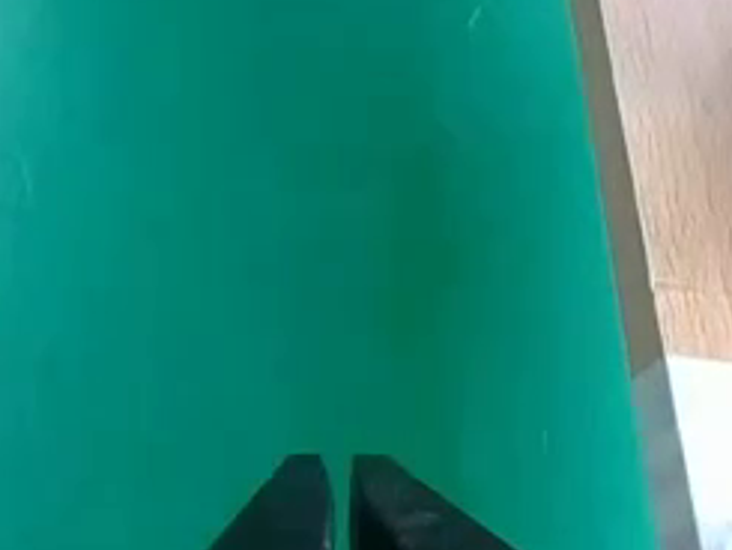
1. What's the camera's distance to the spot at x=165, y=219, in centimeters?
34.2
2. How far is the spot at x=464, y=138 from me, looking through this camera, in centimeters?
41.1
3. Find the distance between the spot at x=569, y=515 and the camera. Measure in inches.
13.3
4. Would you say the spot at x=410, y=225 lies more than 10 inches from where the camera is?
Yes
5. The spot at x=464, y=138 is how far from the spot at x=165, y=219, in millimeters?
135
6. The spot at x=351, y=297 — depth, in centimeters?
35.3
